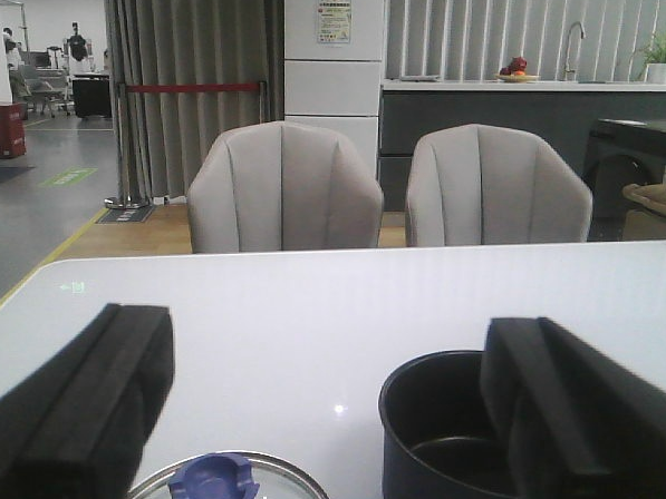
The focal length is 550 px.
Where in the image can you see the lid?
(231, 496)

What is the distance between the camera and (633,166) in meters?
2.122

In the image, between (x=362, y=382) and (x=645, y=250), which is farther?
(x=645, y=250)

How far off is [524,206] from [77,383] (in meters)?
1.463

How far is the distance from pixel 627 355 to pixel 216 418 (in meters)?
0.470

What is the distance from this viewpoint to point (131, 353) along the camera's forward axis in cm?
9.8

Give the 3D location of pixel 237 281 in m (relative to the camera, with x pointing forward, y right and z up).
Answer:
(0.833, -0.146, -0.048)

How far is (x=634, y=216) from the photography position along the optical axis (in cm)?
184.9

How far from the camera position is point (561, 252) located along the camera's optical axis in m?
0.976

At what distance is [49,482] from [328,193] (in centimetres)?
134.2

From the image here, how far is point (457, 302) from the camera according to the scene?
78.1cm

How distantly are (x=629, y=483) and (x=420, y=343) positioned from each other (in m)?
0.602

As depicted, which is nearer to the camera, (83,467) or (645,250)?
(83,467)

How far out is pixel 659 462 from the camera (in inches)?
2.91

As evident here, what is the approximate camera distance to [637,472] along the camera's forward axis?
7.7cm

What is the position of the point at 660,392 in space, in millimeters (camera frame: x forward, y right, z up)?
(84, 49, -21)

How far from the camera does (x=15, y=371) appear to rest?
0.596m

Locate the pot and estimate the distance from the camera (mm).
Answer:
(447, 428), 494 mm

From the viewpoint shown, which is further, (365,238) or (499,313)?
(365,238)
